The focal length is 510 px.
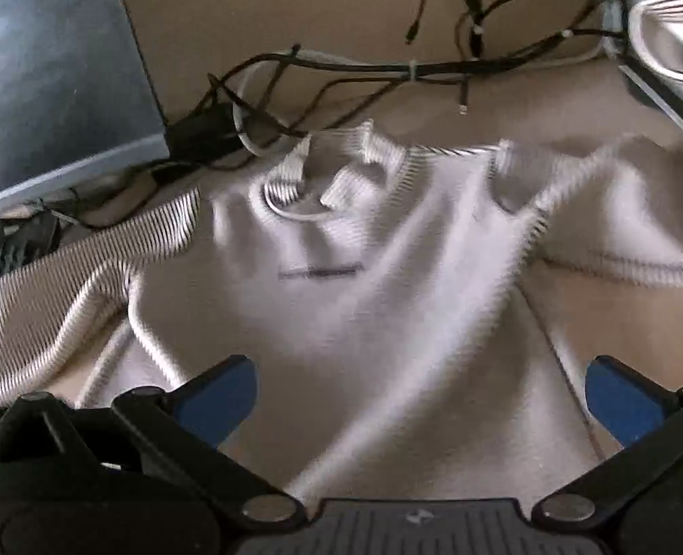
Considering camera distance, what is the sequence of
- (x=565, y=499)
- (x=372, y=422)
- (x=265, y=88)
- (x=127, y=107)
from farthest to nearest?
(x=265, y=88) → (x=127, y=107) → (x=372, y=422) → (x=565, y=499)

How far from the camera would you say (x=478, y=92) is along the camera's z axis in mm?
435

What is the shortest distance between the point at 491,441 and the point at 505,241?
0.323 ft

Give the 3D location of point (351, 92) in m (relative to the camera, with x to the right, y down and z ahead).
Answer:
(0.006, -0.186, 0.490)

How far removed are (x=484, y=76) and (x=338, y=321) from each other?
1.019 ft

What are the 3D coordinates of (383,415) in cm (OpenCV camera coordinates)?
(1.6, 5.7, 20.6)

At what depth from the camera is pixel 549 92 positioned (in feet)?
1.331

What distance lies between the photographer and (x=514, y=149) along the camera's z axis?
32.3 centimetres

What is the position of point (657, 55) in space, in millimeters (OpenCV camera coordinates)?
(146, -105, 189)

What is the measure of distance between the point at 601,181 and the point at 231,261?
0.797ft

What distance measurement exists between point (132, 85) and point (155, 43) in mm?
229

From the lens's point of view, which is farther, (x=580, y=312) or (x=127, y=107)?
(x=127, y=107)

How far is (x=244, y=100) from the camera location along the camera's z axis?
0.441 metres

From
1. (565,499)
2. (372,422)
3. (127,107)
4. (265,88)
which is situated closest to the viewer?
(565,499)

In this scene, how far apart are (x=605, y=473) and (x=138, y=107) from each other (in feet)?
1.087

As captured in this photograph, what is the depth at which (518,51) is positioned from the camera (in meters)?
0.419

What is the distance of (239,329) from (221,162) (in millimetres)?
246

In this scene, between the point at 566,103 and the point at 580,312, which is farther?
the point at 566,103

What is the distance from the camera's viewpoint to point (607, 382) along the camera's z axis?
0.357 feet

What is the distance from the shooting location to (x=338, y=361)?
257 mm

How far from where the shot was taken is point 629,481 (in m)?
0.058

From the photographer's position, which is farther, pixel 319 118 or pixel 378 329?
pixel 319 118

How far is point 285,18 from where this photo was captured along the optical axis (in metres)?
0.441
